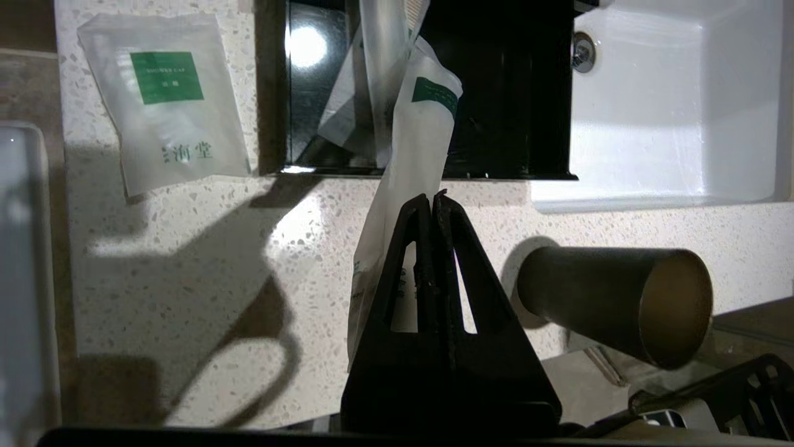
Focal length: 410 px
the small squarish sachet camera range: 213mm
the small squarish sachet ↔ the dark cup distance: 289mm
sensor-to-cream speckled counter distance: 241mm
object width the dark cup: 70mm
